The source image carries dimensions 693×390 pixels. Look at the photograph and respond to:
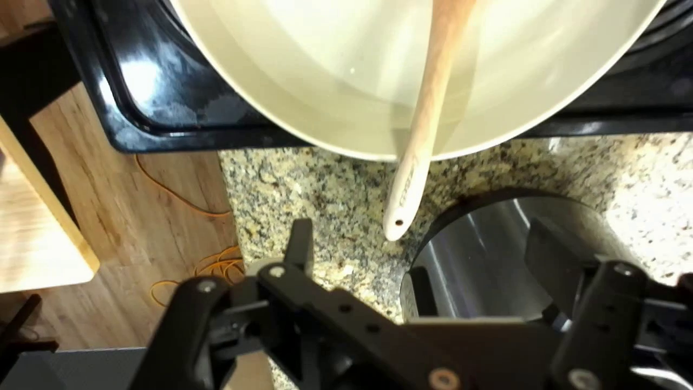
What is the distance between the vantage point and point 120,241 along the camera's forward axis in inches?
64.72

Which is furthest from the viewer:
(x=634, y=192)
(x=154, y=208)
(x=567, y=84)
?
(x=154, y=208)

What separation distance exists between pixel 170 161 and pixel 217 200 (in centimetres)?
22.2

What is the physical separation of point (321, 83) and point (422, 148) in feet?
0.288

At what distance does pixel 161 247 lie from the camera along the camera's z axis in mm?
1663

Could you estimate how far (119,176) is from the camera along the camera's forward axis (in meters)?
1.456

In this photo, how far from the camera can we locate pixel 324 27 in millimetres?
275

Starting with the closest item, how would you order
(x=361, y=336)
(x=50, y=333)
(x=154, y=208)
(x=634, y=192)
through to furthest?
(x=361, y=336)
(x=634, y=192)
(x=154, y=208)
(x=50, y=333)

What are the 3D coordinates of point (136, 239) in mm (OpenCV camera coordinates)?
(-873, 178, 1633)

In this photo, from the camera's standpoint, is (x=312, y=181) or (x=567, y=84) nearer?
(x=567, y=84)

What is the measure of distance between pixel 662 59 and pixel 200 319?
37.6 centimetres

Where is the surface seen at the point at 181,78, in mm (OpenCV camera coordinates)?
(-131, -91, 310)

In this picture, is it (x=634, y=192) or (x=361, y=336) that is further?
(x=634, y=192)

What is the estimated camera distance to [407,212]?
270 millimetres

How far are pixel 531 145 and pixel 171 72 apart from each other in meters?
0.346

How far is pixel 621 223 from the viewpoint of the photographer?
1.575 feet

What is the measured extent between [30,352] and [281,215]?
7.654 feet

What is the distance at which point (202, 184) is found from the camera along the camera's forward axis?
1482mm

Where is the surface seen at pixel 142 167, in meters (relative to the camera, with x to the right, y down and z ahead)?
(-0.747, -0.104, 1.433)

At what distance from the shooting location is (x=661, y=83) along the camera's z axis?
12.57 inches

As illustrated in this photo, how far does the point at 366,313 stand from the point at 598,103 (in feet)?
1.077

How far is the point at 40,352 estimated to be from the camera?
80.13 inches

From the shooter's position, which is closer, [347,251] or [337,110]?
[337,110]
